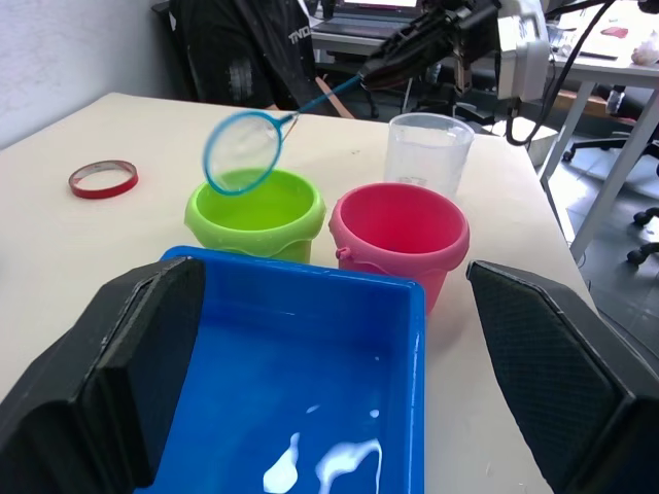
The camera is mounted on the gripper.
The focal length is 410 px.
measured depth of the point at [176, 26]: 36.7 inches
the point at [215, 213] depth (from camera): 14.0 inches
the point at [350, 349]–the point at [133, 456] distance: 10.1 inches
